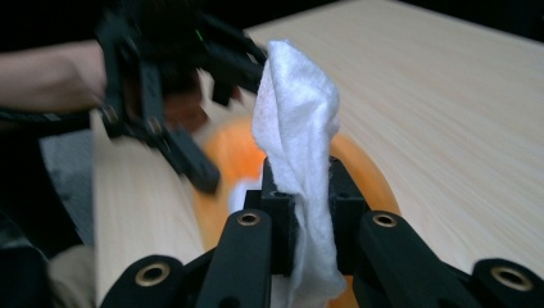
Distance from camera to the spot at (42, 164) minus distance to the white wipe at pixel (295, 128): what is it?

30.3 centimeters

How far do you reckon the white wipe at pixel (295, 128) is from the spot at (431, 212)?

19.5 centimeters

Which is the more distant of the spot at (68, 284) and the spot at (431, 212)?

the spot at (68, 284)

Which sits in front relative to the camera, the spot at (117, 77) or the spot at (203, 64)?

the spot at (117, 77)

So how far away from us is the spot at (42, 286) in this picture?

28.8 centimeters

